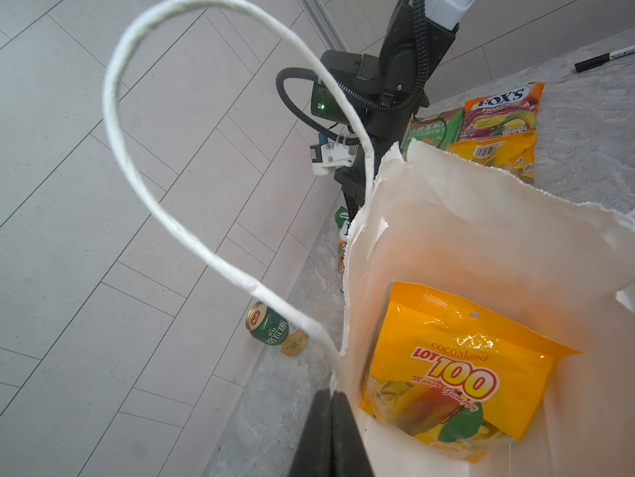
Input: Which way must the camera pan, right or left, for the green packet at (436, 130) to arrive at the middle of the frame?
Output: right
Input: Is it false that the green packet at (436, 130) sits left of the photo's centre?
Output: yes
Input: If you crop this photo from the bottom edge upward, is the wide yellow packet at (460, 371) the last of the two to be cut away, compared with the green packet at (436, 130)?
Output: no
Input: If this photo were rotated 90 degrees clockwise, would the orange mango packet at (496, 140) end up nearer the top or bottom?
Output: bottom
